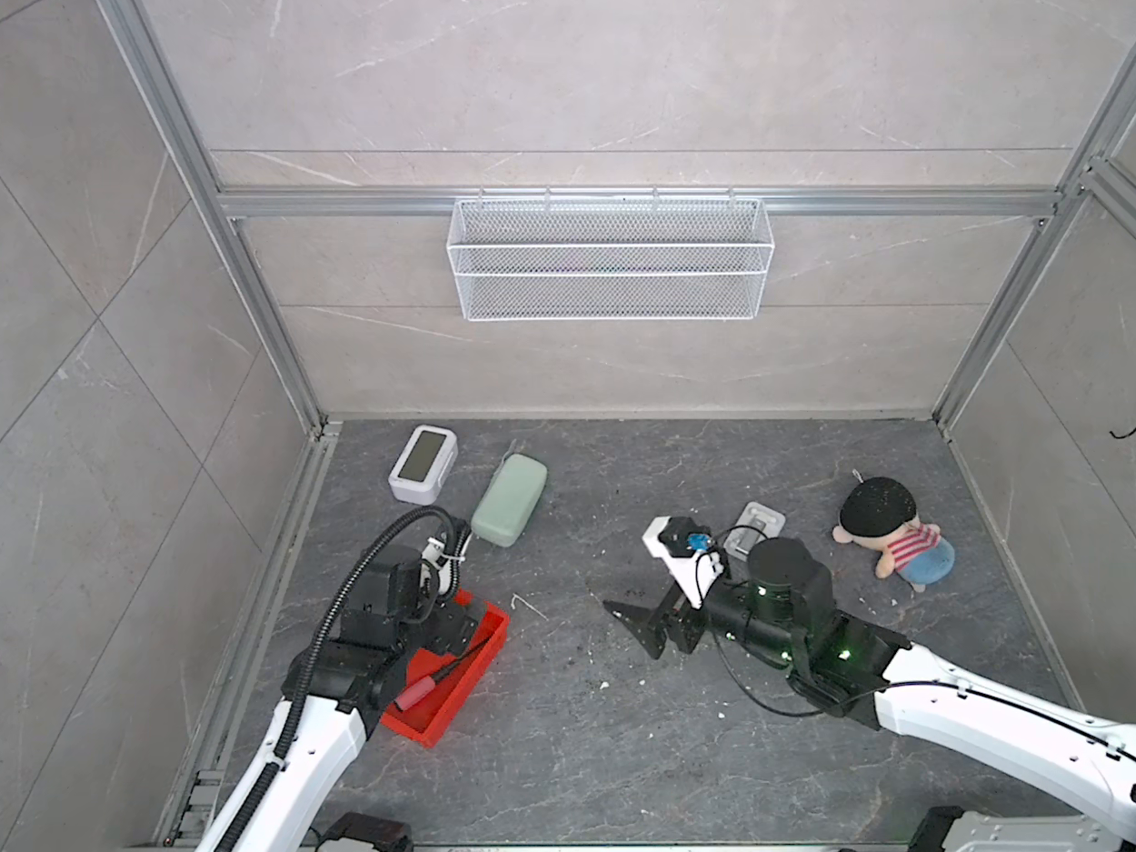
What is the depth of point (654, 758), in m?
0.849
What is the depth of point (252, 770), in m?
0.482
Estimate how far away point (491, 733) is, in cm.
86.8
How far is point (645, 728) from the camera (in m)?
0.872
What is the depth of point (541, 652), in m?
0.940
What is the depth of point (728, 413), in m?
1.268
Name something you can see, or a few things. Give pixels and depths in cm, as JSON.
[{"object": "white digital clock", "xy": [427, 458], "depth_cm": 111.6}, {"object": "mint green zipper case", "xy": [502, 516], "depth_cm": 104.7}]
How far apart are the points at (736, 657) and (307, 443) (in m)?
0.883
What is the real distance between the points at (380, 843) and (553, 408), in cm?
80.1
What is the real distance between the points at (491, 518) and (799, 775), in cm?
56.3
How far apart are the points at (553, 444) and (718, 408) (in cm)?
32.8
